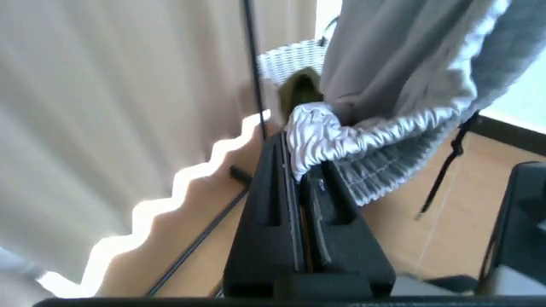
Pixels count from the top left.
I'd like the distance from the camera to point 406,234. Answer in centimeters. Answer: 89 cm
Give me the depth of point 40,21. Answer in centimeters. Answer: 52 cm
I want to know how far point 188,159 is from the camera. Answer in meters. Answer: 0.99 m
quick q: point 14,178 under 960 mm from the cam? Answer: yes
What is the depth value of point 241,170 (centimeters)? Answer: 106 cm
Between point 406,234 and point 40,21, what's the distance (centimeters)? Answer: 108 cm
